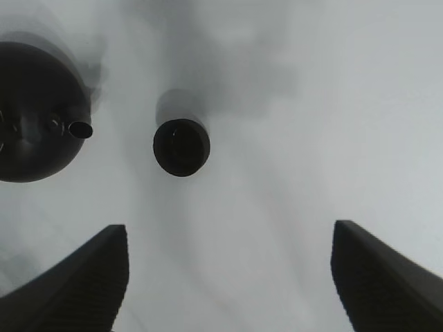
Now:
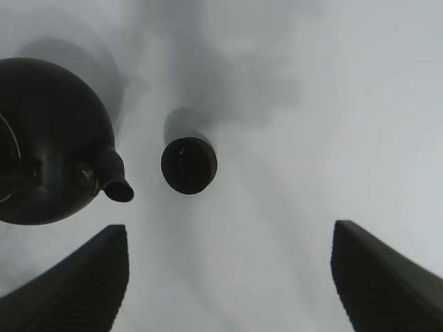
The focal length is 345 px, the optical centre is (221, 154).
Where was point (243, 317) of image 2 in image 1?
[233, 298]
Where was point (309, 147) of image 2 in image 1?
[301, 131]
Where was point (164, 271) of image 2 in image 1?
[155, 253]
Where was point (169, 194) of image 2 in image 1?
[161, 175]
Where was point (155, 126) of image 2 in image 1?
[147, 107]
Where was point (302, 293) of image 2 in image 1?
[292, 275]
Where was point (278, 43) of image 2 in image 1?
[273, 24]
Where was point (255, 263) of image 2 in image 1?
[246, 246]
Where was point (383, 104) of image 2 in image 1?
[377, 88]
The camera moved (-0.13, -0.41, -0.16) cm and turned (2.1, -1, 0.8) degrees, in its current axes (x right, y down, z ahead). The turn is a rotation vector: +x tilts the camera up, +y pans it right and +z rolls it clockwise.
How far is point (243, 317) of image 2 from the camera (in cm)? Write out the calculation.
Match in image 1: (233, 298)
Lens distortion: small
With the camera's turn undone = (233, 298) rotated by (-2.1, 1, -0.8) degrees = (241, 313)
Parallax in y = 313 − 317 = -4 px, too small to triangulate
Estimated depth ≈ 33.9 cm
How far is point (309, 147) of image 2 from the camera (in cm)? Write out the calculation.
Match in image 1: (301, 131)
Lens distortion: small
With the camera's turn undone = (301, 131) rotated by (-2.1, 1, -0.8) degrees = (307, 142)
Parallax in y = 142 − 147 = -5 px, too small to triangulate
Estimated depth ≈ 29.0 cm
